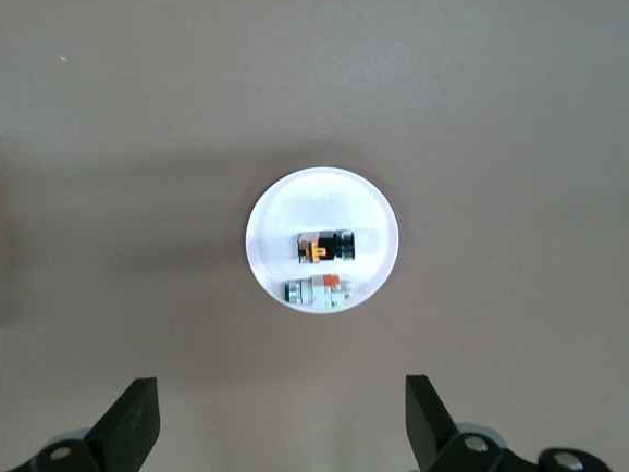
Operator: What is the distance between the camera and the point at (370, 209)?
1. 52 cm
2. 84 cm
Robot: 1
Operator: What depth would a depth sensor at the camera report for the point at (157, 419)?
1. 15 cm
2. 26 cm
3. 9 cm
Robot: 1
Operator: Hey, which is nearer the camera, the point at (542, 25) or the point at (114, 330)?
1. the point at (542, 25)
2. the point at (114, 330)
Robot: 1
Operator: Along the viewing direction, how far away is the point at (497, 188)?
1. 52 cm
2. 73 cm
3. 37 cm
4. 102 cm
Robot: 1
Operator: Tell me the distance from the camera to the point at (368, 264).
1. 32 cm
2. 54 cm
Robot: 2
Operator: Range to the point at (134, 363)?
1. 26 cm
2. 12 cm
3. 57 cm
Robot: 3
